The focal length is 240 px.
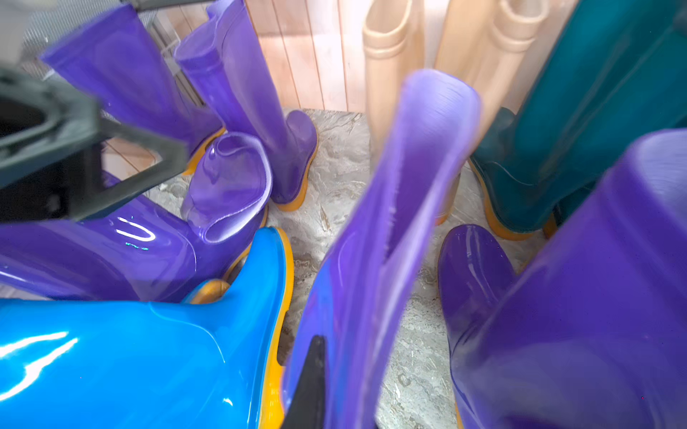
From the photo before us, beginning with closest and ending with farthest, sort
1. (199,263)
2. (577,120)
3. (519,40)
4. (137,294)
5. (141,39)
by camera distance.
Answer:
(519,40)
(577,120)
(137,294)
(199,263)
(141,39)

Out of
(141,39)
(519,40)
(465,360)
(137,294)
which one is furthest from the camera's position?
(141,39)

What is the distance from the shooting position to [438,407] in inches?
10.55

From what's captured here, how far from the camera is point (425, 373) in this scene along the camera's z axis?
28.6 centimetres

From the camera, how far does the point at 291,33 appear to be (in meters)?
0.530

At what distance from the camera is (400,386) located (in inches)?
11.18

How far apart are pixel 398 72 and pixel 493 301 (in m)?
0.235

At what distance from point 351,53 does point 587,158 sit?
1.446 feet

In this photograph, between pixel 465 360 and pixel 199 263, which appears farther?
pixel 199 263

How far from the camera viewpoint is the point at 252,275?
0.310 meters

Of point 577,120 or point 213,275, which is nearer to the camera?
point 577,120

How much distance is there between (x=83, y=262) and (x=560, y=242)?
40.6 cm

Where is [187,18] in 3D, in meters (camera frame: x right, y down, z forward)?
(-0.347, -0.440, 0.586)

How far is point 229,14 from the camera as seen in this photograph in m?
0.266

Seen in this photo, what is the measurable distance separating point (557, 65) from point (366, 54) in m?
0.208

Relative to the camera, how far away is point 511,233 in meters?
0.336

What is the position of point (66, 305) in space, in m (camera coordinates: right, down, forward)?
(-0.243, 0.081, 0.221)

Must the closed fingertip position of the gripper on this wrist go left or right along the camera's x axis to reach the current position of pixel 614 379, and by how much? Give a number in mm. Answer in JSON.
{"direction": "right", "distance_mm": 121}

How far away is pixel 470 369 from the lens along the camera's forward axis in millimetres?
198

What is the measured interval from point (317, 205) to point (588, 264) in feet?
1.232

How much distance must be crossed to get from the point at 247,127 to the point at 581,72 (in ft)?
1.127

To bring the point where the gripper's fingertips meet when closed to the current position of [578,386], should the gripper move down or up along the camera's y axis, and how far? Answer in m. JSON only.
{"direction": "down", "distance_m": 0.030}

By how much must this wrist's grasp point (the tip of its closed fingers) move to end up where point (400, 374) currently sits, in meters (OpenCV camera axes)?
(0.085, 0.133, 0.195)

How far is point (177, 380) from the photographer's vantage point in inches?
9.25

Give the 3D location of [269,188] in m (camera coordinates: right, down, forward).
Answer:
(-0.068, -0.025, 0.272)

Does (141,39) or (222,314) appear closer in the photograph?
(222,314)

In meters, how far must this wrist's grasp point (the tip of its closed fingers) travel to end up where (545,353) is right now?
0.128
